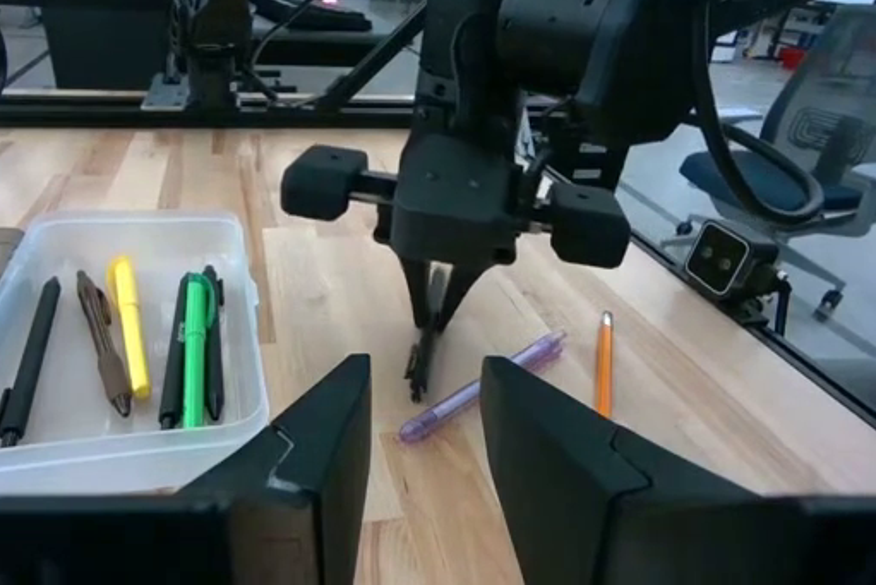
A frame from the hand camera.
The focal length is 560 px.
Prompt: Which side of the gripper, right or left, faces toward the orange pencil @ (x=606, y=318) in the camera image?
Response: Right.

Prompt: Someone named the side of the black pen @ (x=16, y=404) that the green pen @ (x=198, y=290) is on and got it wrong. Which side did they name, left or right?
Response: Left.

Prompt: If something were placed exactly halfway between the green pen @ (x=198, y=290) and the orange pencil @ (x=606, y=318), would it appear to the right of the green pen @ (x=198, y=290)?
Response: Yes.

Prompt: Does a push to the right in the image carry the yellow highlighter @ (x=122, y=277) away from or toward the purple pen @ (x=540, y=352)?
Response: Toward.

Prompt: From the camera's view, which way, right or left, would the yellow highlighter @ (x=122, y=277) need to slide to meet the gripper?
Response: Right.

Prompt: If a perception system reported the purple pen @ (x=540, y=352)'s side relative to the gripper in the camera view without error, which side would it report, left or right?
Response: Right.

